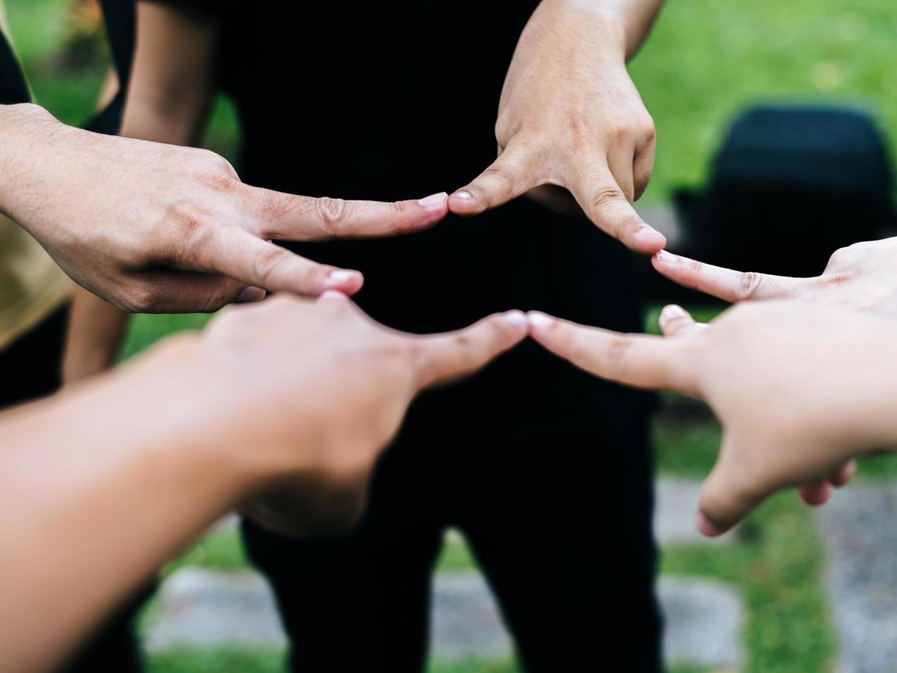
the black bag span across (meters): 0.3
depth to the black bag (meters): 1.6
